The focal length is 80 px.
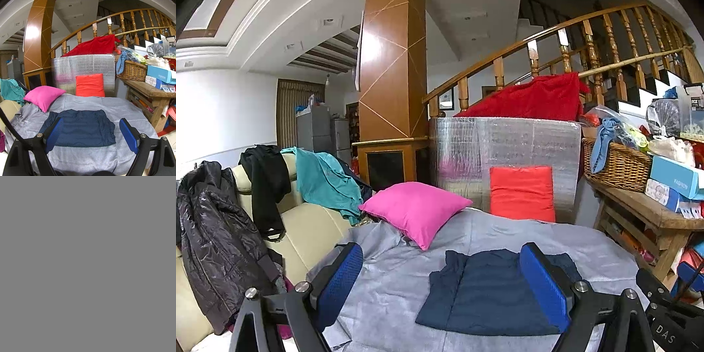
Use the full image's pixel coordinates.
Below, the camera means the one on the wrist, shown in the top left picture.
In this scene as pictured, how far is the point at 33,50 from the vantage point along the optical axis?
98.1 centimetres

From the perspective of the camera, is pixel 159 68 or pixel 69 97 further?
pixel 69 97

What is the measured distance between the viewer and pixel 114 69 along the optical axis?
118.1cm

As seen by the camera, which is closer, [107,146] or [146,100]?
[107,146]

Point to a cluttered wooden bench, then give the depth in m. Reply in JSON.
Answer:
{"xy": [157, 91], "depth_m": 0.468}

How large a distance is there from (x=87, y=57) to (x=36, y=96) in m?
0.872

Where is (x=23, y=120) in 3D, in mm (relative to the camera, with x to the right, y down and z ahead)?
(-655, 304, 600)

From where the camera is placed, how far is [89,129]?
45.9 cm

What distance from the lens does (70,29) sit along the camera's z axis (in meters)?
3.295

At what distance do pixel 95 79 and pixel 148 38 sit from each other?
132.9cm

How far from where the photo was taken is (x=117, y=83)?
1.298 m

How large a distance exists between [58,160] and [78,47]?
1.321 meters

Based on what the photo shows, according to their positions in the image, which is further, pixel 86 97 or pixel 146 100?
pixel 86 97

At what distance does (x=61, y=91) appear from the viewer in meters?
0.959

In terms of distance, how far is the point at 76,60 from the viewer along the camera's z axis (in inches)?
47.59

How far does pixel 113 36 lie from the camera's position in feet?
3.533

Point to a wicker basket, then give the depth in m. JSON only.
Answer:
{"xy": [132, 70], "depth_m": 0.790}

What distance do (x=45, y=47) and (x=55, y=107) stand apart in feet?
3.176

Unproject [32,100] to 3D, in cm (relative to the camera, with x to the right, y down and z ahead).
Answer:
(-59.3, 12.3, 73.5)
